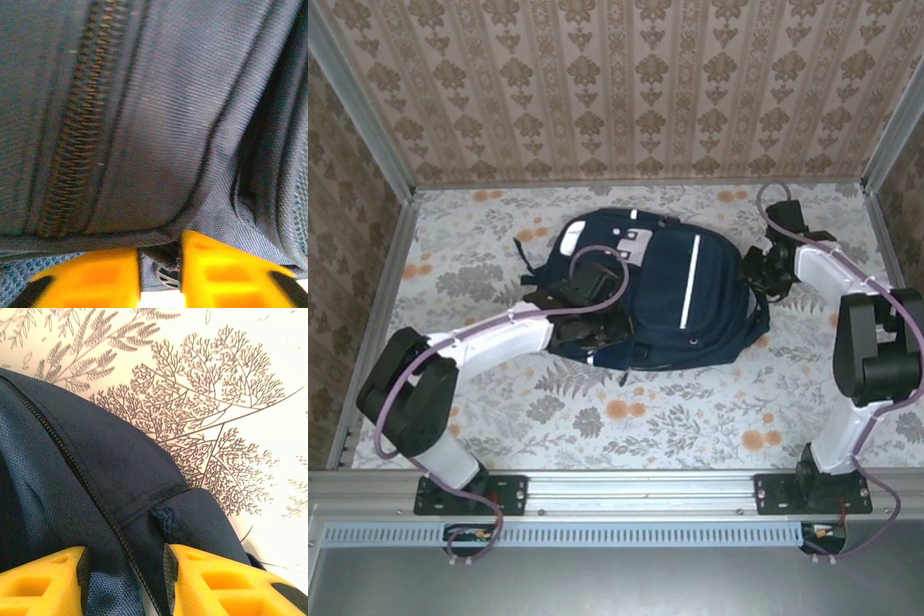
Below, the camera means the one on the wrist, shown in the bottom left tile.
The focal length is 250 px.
1. Is the bag near (13, 468) on the gripper's line, within 30 millimeters?
A) No
B) Yes
A
2. How far ahead of the fingertips, along the approach axis, is the bag near (13, 468)? (Unit: millimetres)
15 millimeters
